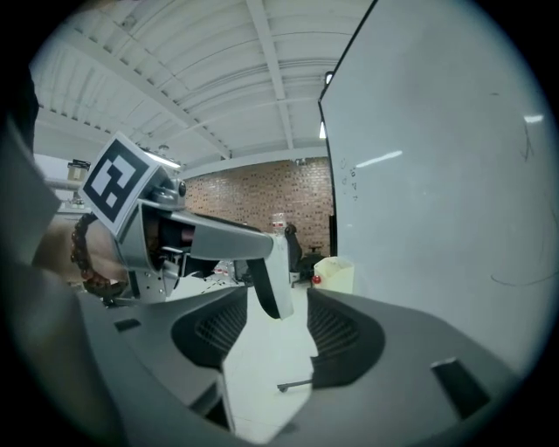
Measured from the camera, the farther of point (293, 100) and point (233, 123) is point (233, 123).
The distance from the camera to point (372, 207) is 30.3 centimeters.
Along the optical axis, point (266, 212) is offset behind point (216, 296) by 267.2 centimeters.
